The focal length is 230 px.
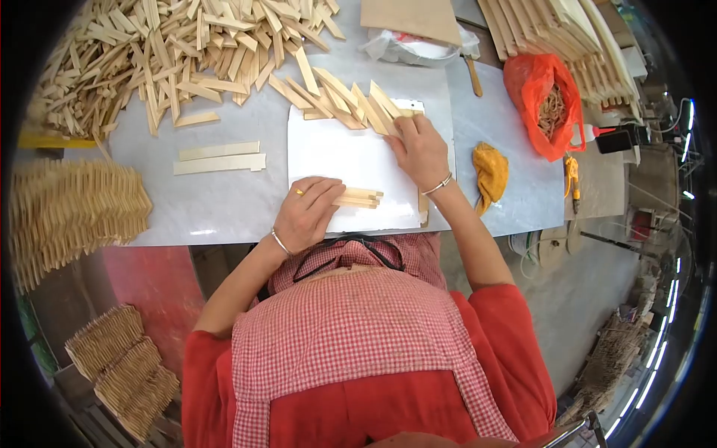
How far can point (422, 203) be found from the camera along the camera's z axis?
15.06 inches

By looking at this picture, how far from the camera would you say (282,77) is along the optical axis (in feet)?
1.04

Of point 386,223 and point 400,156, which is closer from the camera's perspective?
point 400,156

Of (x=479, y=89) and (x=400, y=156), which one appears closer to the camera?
(x=400, y=156)

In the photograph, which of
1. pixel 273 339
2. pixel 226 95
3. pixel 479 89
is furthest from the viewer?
pixel 479 89

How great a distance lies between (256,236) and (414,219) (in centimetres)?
27.1

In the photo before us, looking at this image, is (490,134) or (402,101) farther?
(490,134)

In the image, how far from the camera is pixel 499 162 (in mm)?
357

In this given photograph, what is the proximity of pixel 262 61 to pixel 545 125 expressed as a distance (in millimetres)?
636

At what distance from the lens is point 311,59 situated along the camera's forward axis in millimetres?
323

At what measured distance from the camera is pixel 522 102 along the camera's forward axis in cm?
35.3

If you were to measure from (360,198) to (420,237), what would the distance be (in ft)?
0.54

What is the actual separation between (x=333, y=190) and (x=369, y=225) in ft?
0.31

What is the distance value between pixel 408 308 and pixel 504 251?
3.967 ft

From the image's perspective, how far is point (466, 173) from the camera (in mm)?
395

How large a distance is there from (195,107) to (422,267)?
1.688 feet

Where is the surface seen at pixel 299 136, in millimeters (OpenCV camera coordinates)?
(-97, -140, 342)

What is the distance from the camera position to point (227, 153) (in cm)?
32.5

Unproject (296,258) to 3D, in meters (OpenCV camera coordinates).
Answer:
(-0.105, 0.060, 0.371)

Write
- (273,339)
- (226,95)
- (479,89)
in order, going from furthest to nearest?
1. (479,89)
2. (226,95)
3. (273,339)

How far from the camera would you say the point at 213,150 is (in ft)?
1.05

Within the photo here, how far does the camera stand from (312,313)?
202 mm

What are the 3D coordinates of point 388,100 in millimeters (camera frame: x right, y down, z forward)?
(47, -199, 335)
